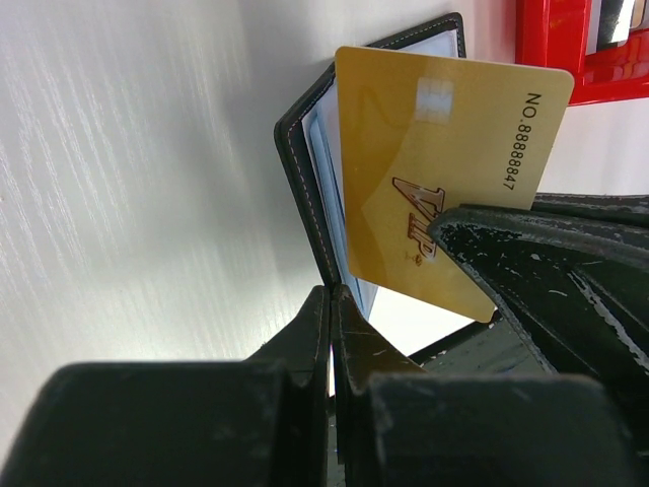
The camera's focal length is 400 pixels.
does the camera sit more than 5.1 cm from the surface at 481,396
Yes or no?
No

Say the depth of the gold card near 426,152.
Approximately 10.4 cm

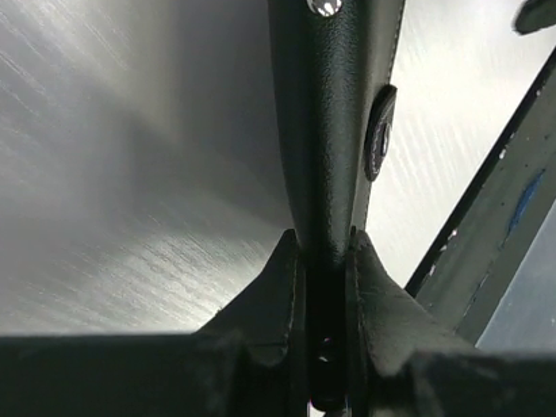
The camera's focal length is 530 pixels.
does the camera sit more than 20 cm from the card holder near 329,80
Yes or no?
No

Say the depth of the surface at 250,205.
Approximately 15.7 cm

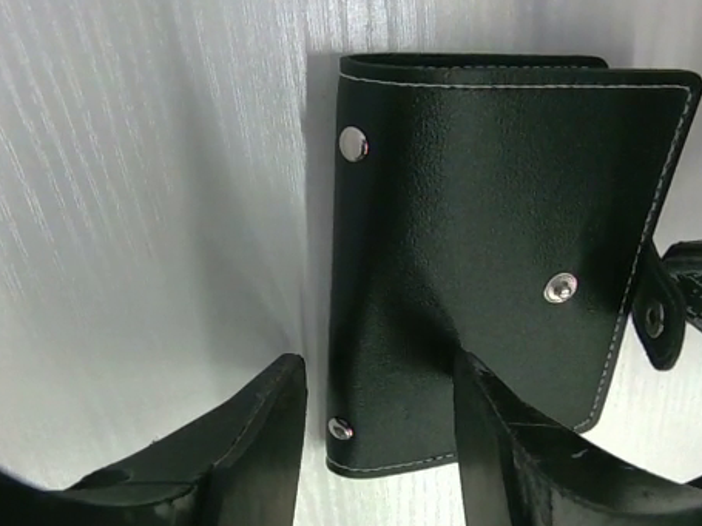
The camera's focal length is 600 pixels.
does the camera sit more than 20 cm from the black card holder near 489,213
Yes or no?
No

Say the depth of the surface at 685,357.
Approximately 20.7 cm

